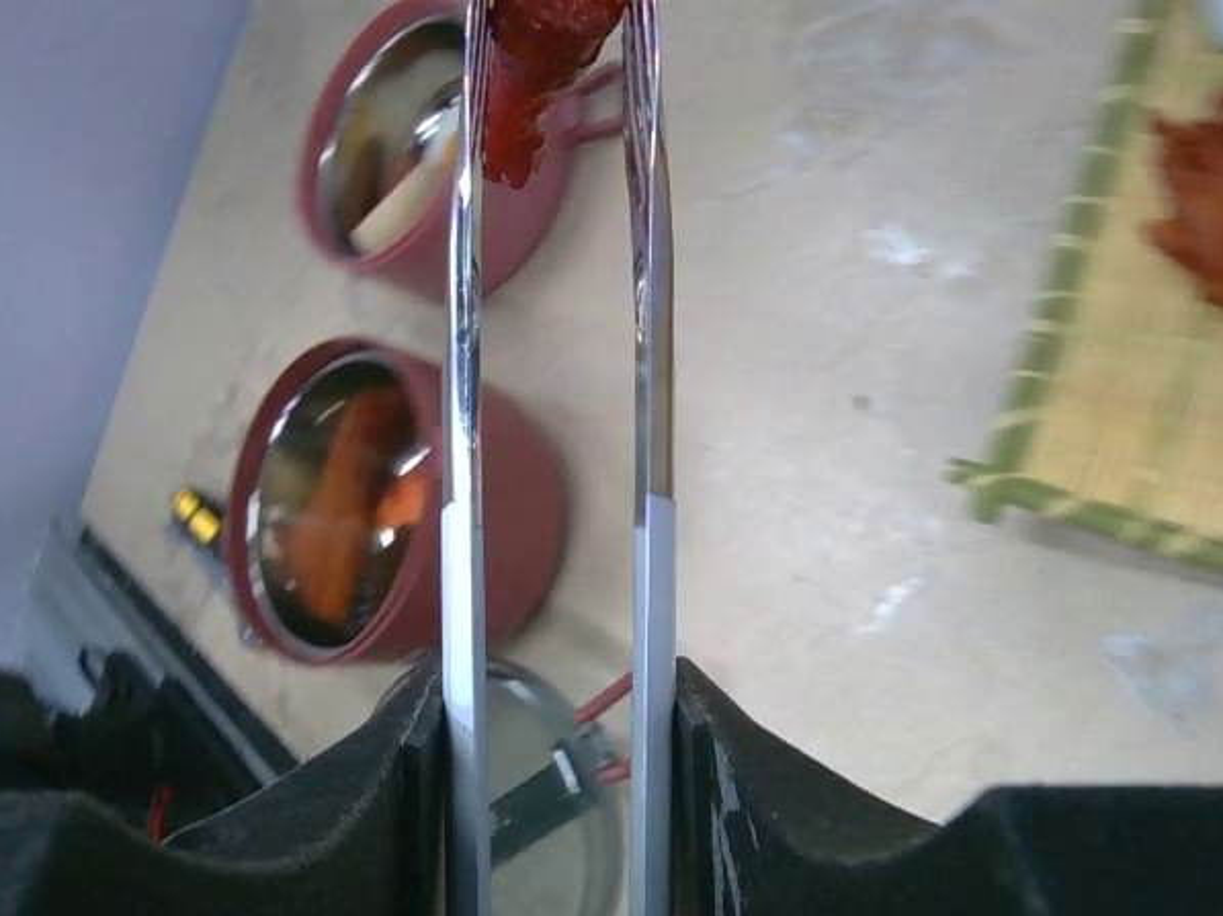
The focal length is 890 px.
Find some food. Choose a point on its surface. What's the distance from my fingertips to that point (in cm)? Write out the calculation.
Where the fingertips would meet: at (562, 662), depth ≈ 14.8 cm
Food: at (1199, 236), depth ≈ 25.5 cm
Ahead = object depth - fingertip depth = 25.5 - 14.8 = 10.7 cm
Right of the fingertips ≈ 18.3 cm
Down from the fingertips ≈ -10.4 cm
Distance = √(ahead² + right² + down²) = √(10.7² + 18.3² + (-10.4)²) = 23.6 cm
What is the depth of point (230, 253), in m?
0.664
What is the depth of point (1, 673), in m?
0.535
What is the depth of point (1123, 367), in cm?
27.4
